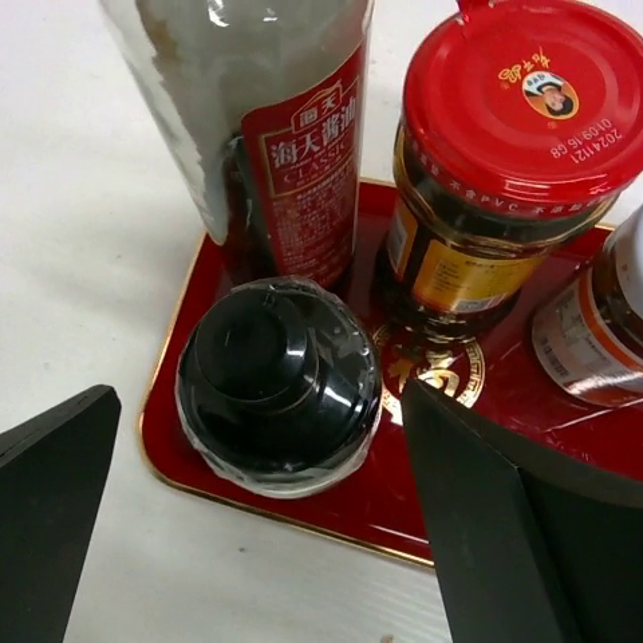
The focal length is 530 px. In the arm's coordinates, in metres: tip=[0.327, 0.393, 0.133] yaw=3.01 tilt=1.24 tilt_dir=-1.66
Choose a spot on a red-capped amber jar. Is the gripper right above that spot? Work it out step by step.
Red-capped amber jar: at (536, 113)
Going straight down, the gripper lands at: (258, 394)
Offset right in the image: about 0.075 m
Offset up in the image: about 0.058 m
Image right, in the arm's axes = (cos(yaw), sin(yaw)) = (cos(3.01), sin(3.01)) = (-0.991, 0.131)
Image up, in the arm's axes = (-sin(yaw), cos(yaw)) = (-0.131, -0.991)
Move = offset right * image right + offset up * image up = 0.075 * (-0.991, 0.131) + 0.058 * (-0.131, -0.991) = (-0.082, -0.048) m
Target = tip + move = (0.327, 0.393) + (-0.082, -0.048) = (0.245, 0.345) m
Distance to move = sqrt((-0.082)^2 + (-0.048)^2) = 0.095 m
Lined up (within 0.02 m)? 0.095 >= 0.02, so no
